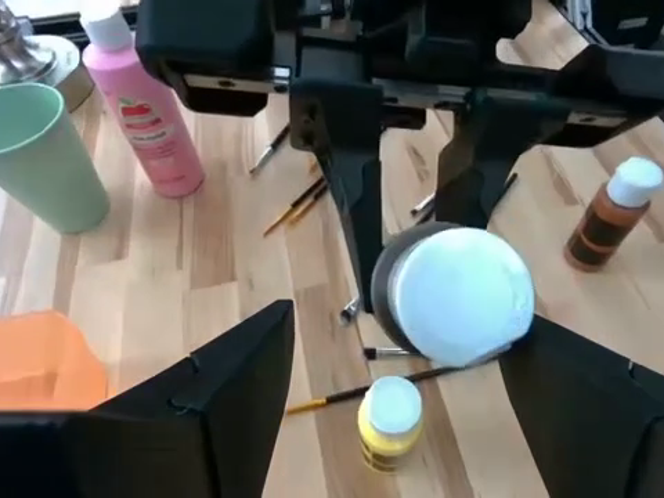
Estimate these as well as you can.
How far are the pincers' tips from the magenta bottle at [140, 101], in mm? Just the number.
316
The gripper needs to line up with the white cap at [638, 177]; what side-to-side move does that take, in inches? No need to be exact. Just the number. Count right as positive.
7
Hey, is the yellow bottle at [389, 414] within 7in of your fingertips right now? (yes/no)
Yes.
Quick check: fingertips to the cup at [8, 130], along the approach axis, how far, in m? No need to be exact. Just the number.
0.28
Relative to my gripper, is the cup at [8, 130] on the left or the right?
left
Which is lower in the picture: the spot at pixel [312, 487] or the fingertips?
The spot at pixel [312, 487].
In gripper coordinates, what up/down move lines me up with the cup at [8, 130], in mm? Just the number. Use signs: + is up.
26
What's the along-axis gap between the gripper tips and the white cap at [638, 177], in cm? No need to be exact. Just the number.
19
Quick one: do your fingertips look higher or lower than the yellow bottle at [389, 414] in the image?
Higher.
